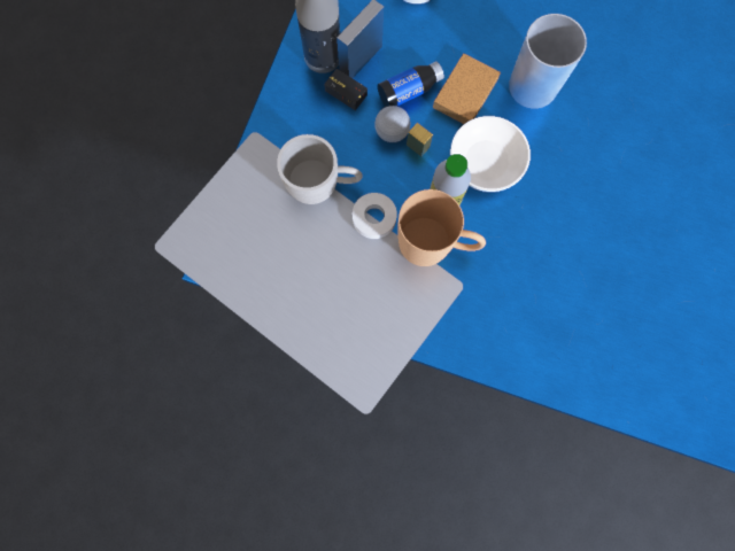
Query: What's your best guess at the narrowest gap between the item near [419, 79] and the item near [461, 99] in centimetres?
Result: 0.7 cm.
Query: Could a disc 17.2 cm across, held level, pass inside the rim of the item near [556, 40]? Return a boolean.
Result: False
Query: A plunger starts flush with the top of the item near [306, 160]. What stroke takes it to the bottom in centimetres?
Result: 7.5 cm.
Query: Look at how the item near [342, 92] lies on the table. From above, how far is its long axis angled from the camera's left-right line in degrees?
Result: 35°.
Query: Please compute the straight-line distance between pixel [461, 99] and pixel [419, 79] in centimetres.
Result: 7.5 cm.
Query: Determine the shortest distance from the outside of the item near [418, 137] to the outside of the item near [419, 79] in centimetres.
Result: 5.2 cm.
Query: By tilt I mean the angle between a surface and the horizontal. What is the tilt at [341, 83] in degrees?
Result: 0°.
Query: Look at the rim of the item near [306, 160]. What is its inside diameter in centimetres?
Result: 8.0 cm.
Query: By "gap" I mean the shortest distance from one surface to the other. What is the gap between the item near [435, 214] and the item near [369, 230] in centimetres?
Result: 1.1 cm.
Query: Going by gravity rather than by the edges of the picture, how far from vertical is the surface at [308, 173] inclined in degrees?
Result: 90°.
